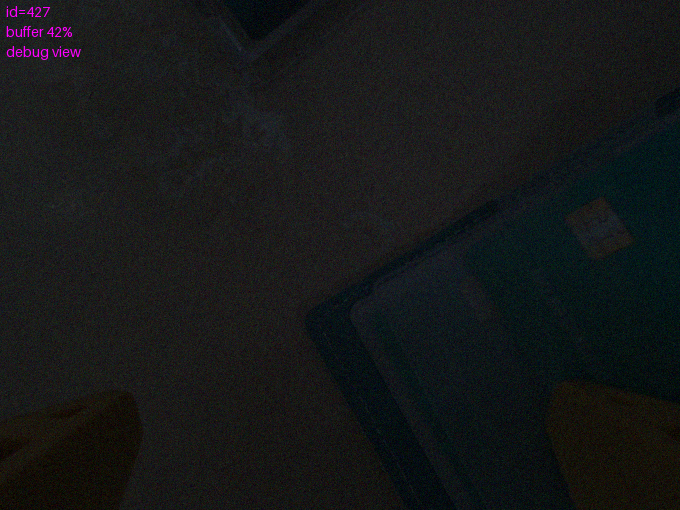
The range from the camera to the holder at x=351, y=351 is 10.6 cm.
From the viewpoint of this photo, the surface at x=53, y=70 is 13.2 cm away.
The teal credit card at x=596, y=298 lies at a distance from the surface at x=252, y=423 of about 9.0 cm.
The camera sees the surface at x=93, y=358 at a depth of 12.1 cm.
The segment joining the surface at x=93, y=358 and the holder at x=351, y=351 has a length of 7.7 cm.
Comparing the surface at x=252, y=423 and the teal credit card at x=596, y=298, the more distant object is the surface at x=252, y=423.
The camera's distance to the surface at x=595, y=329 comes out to 9.0 cm.
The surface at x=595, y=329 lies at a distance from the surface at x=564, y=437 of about 2.4 cm.
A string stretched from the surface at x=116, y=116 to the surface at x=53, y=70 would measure 2.9 cm.
